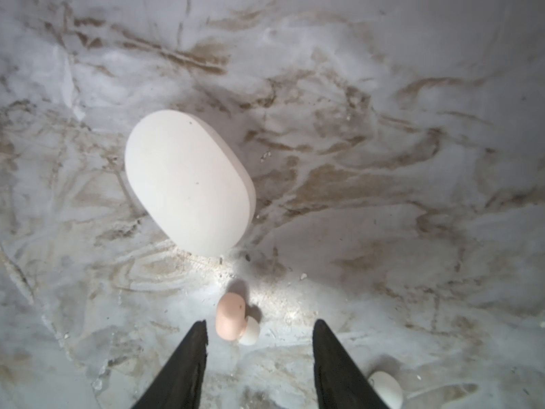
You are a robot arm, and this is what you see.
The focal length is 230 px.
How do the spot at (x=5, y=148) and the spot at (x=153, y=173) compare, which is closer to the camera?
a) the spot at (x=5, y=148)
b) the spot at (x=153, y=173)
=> b) the spot at (x=153, y=173)
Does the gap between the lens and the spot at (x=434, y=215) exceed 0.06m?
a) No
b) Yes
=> b) Yes
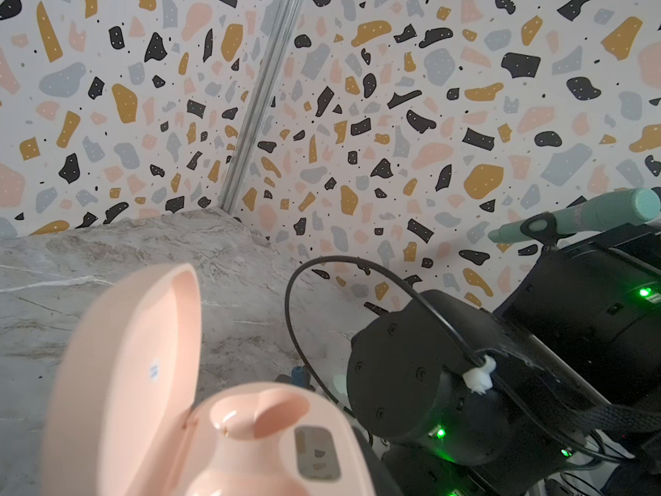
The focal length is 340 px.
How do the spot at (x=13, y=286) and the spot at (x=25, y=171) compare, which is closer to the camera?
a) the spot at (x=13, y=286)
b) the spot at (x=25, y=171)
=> a) the spot at (x=13, y=286)
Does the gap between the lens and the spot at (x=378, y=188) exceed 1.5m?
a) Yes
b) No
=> b) No
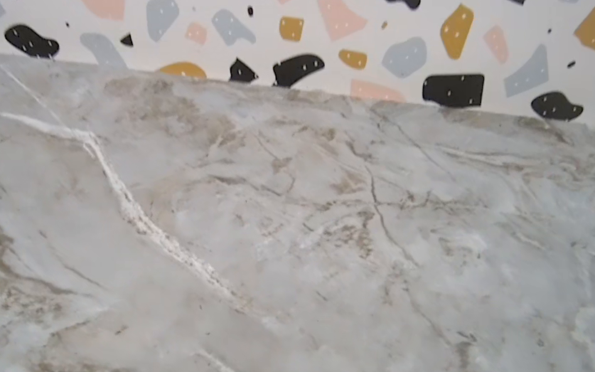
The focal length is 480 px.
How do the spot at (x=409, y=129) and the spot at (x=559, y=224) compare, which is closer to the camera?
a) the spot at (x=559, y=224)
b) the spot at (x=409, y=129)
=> a) the spot at (x=559, y=224)
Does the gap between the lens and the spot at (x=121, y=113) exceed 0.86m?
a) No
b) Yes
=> a) No
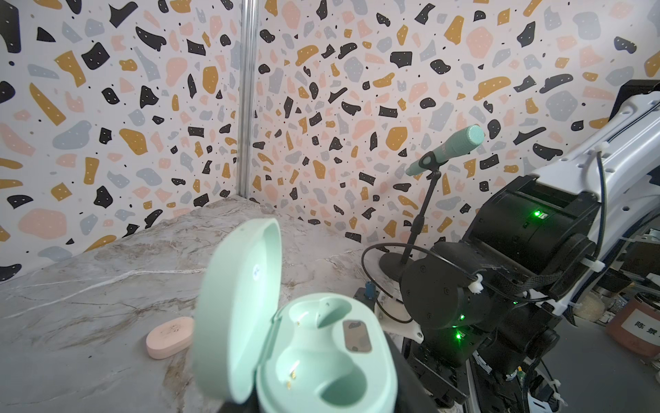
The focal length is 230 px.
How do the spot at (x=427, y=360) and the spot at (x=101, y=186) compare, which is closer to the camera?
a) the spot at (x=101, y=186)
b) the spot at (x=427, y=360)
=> b) the spot at (x=427, y=360)
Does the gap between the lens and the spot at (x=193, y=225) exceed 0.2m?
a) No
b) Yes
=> b) Yes
